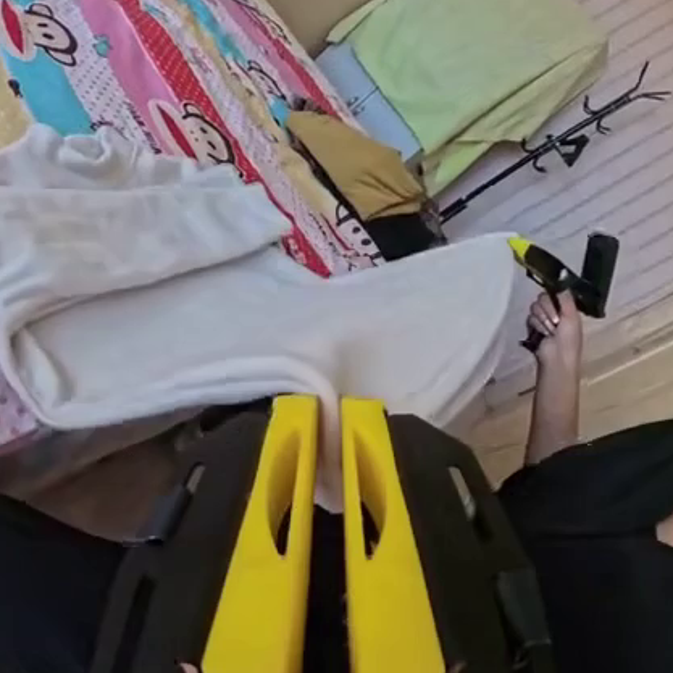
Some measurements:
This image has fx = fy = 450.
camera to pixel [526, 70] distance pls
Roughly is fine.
1.9 m.
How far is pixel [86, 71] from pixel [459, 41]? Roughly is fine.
2.0 m.
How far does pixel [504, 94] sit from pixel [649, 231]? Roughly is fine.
1.0 m.
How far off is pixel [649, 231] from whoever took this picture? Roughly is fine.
2.1 m.
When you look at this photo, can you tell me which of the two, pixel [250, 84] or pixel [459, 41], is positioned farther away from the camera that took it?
Pixel [459, 41].
